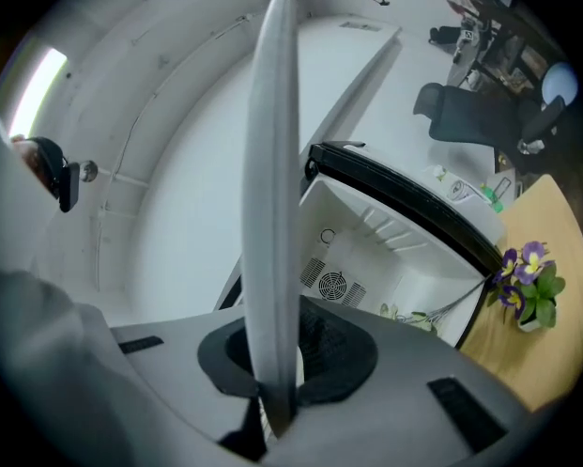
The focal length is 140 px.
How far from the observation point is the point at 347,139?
2.561 feet

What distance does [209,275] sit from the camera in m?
0.856

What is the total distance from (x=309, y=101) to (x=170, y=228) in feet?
4.827

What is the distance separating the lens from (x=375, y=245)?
40.2cm

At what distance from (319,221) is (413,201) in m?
0.248

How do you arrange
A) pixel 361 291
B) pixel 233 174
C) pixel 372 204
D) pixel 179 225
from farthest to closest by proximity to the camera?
pixel 179 225
pixel 233 174
pixel 361 291
pixel 372 204

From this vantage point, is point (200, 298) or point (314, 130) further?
point (200, 298)

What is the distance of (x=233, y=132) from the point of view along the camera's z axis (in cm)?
88.3

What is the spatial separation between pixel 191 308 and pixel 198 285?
24.0cm

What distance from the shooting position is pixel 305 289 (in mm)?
417

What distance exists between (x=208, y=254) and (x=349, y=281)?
85.9 cm

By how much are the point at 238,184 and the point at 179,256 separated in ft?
2.479

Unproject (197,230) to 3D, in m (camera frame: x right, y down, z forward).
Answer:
(-0.666, -0.017, 0.906)

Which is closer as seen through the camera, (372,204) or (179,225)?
(372,204)

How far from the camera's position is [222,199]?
2.816 ft

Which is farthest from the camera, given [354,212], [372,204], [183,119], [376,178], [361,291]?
[183,119]

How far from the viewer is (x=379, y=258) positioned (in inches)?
15.64

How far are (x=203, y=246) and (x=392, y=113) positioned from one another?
165.3cm

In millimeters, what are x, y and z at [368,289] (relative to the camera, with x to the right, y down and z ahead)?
(237, 175, 393)

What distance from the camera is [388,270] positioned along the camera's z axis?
1.276ft

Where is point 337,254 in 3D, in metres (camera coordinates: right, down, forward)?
(0.139, 0.063, 0.417)

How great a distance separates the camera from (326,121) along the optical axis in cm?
73.3

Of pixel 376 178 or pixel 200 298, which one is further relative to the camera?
pixel 200 298
